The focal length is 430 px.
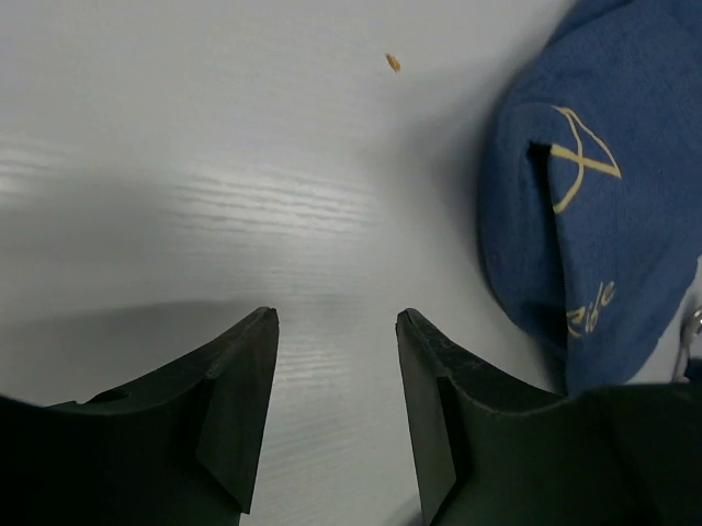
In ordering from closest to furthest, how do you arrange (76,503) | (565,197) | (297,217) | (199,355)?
(76,503)
(199,355)
(297,217)
(565,197)

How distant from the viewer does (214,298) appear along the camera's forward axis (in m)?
0.16

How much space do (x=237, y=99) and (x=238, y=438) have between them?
116 millimetres

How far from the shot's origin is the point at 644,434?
3.2 cm

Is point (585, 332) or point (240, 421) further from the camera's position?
point (585, 332)

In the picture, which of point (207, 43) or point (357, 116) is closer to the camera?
point (207, 43)

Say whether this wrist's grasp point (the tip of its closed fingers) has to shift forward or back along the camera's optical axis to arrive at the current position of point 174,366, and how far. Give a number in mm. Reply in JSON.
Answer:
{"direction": "back", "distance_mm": 56}

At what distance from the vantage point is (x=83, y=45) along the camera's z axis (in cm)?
12.9

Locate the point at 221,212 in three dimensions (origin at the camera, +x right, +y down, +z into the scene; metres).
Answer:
(-0.048, -0.021, 0.154)

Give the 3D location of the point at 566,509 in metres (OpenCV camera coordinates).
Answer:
(0.020, 0.023, 0.040)

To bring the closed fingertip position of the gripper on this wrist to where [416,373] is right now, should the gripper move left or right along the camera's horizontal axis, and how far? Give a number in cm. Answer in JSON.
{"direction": "right", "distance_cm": 2.2}

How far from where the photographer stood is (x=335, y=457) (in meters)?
0.20

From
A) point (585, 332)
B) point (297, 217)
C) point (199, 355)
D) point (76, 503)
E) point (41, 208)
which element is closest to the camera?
point (76, 503)

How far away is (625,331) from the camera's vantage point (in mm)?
287

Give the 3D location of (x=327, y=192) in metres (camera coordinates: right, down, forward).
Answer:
(-0.011, -0.033, 0.182)

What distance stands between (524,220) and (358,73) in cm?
10.8

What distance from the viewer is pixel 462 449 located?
0.06 metres

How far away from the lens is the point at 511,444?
48 mm

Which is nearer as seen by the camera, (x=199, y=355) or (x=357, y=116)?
(x=199, y=355)

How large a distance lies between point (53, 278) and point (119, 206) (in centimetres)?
3.0

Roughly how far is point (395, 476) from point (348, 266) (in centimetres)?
11.7

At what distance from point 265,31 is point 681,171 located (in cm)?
25.3

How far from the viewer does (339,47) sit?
17.9cm

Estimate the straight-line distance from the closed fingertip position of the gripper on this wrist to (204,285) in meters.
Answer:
0.05

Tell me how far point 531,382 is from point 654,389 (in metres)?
0.28

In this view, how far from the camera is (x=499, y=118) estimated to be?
8.85 inches

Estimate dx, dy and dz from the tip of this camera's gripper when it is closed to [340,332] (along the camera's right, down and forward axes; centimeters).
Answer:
(0.0, 1.2, 4.2)
